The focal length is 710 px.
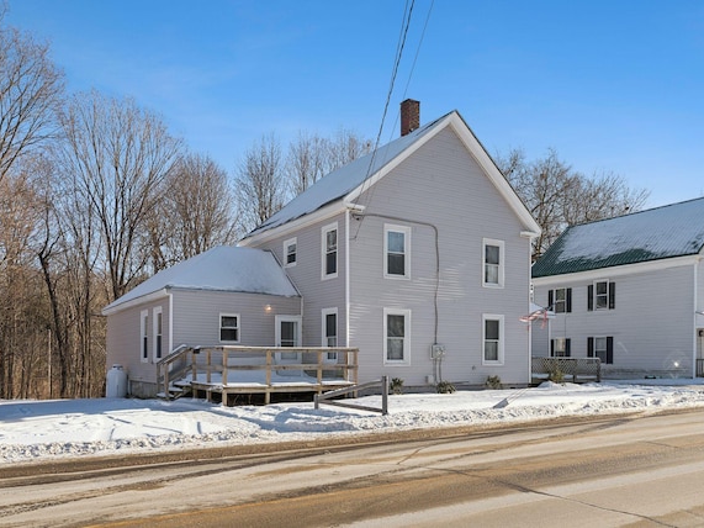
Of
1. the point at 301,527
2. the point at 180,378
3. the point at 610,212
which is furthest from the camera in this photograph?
the point at 610,212

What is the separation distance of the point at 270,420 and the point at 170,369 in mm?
8658

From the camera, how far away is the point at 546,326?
124 ft

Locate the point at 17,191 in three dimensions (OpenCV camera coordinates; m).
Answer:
(-14.02, -3.03, 29.90)

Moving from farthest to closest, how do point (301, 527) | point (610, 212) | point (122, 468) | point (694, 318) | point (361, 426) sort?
point (610, 212), point (694, 318), point (361, 426), point (122, 468), point (301, 527)

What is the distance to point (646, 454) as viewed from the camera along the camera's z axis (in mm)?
10941

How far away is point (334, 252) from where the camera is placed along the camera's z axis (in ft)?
75.2

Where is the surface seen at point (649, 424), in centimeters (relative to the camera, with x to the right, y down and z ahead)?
(645, 349, 1530)

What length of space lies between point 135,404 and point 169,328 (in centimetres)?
313

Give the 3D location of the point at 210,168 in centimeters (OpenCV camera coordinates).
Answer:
(-903, -609, 4523)

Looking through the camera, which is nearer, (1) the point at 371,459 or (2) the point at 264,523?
(2) the point at 264,523

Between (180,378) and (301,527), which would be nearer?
(301,527)

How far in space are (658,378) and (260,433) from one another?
2478 centimetres

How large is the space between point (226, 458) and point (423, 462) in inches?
121

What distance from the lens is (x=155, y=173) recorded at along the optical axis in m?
40.1

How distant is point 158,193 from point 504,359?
2370 cm

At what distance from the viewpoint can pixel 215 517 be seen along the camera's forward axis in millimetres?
7067

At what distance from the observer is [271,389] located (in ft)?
61.6

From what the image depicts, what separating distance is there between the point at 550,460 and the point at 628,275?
2706 cm

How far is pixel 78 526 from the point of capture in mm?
6733

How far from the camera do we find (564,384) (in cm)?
2703

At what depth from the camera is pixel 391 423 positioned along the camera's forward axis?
1505 centimetres

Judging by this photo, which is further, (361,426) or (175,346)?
(175,346)
